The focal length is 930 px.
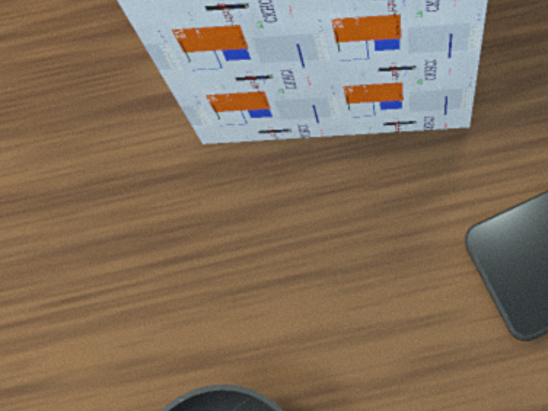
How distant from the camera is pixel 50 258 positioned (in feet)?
1.845

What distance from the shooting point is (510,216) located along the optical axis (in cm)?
52.1

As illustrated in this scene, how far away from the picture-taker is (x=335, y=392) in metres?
0.515

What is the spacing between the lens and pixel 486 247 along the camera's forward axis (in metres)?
0.518

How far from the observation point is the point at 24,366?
0.545m
